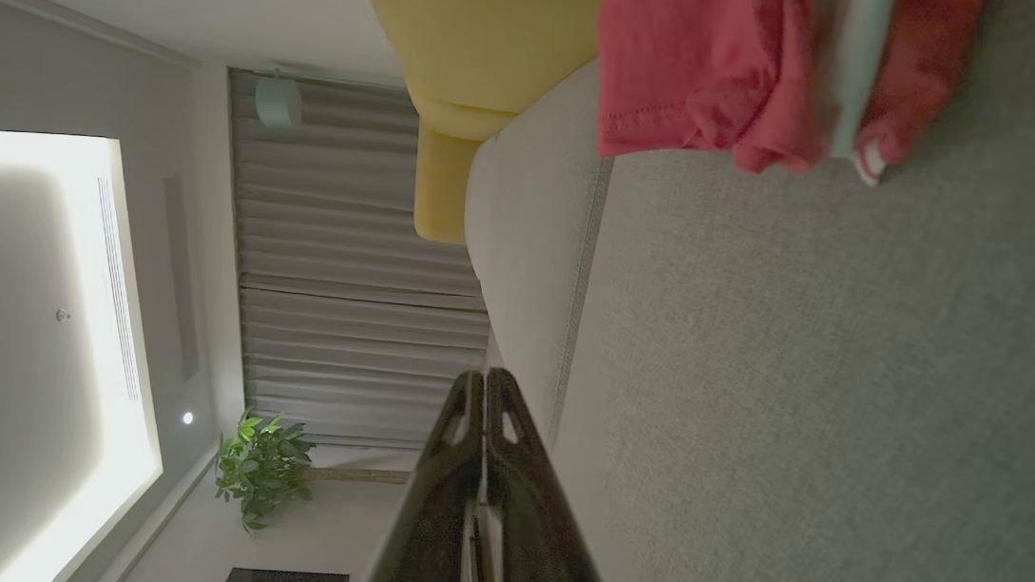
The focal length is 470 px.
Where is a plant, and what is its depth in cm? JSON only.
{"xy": [261, 458], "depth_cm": 318.2}
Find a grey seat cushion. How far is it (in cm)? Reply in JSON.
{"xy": [540, 173], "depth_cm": 68.0}
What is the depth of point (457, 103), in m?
1.431
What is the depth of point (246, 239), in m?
3.567
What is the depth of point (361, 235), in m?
3.602
